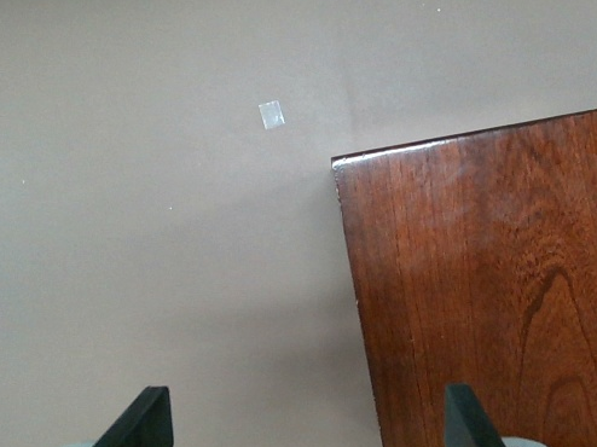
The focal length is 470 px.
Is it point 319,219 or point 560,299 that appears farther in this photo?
point 319,219

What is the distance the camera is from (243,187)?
1.887ft

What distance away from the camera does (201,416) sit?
59.8 centimetres

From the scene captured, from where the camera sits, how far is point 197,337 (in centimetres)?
59.2

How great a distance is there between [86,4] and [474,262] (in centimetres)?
53.2

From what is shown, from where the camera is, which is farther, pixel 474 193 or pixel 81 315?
pixel 81 315

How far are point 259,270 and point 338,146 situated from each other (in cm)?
17.9

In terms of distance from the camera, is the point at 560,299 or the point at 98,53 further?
the point at 98,53

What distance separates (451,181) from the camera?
350 millimetres

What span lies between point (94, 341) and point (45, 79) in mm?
328

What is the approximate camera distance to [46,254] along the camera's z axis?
599 mm

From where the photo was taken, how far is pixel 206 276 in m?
0.586

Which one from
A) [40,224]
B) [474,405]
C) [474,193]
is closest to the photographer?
[474,405]

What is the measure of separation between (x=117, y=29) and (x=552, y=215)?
1.702 feet

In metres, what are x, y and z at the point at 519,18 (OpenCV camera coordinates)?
(0.259, -0.240, 0.538)

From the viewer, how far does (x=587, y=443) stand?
0.358 meters

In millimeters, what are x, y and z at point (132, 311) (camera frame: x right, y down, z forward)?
(-208, 111, 596)

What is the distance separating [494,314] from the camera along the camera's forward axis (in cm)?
35.5

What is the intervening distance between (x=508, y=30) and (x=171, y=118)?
41.3 centimetres

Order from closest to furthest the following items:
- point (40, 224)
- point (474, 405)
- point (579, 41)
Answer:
point (474, 405) < point (579, 41) < point (40, 224)

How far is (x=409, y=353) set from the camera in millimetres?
361

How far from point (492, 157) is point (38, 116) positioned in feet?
1.733

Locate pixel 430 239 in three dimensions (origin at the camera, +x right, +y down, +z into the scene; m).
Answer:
(0.102, 0.013, 0.354)
